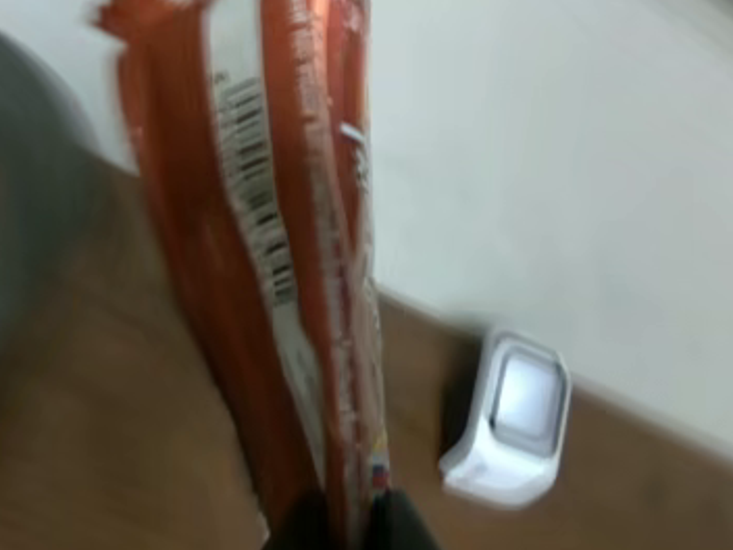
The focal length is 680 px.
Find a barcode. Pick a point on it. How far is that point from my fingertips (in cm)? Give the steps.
Where the fingertips would meet: at (337, 527), depth ≈ 9.5 cm
Barcode: at (244, 121), depth ≈ 10.1 cm
Ahead = object depth − fingertip depth = 10.1 − 9.5 = 0.6 cm
Right of the fingertips ≈ -1.4 cm
Down from the fingertips ≈ -5.8 cm
Straight-line distance = √(ahead² + right² + down²) = √(0.6² + (-1.4)² + (-5.8)²) = 6.0 cm
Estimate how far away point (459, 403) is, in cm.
65.3
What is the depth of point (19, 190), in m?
0.544
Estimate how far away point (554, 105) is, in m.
0.459
